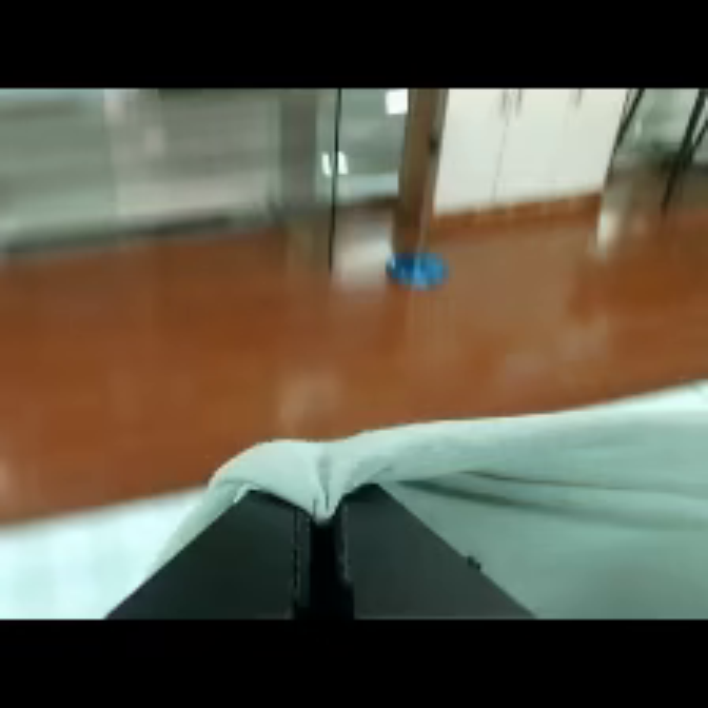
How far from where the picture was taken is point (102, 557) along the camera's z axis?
838 millimetres

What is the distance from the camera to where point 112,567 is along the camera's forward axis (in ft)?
2.717

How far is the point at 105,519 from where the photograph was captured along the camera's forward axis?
88.6 centimetres

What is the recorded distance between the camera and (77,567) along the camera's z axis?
0.826m

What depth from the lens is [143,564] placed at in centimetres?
83.8

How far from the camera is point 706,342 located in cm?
122.5

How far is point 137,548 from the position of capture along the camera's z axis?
853mm

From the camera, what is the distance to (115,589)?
0.805 meters

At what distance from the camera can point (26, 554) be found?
0.839 meters
